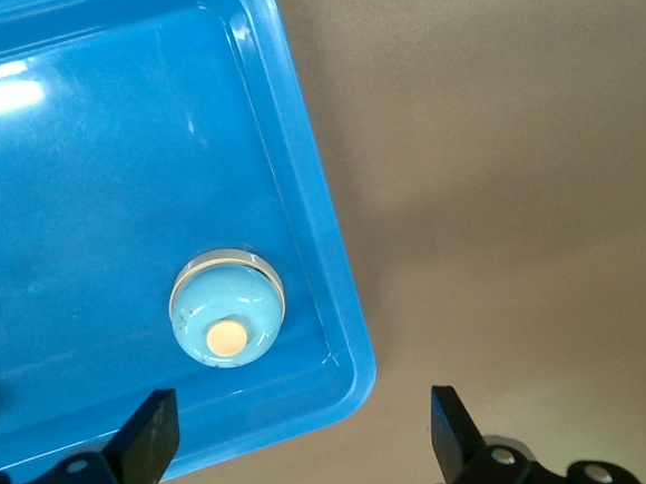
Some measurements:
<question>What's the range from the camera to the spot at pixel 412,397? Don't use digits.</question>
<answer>ten inches</answer>
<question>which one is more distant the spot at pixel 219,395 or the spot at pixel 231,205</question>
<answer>the spot at pixel 219,395</answer>
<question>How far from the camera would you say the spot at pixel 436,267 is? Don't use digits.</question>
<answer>nine inches</answer>
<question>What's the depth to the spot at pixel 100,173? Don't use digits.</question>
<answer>eight inches</answer>
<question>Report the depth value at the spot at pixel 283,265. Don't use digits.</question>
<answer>eight inches</answer>
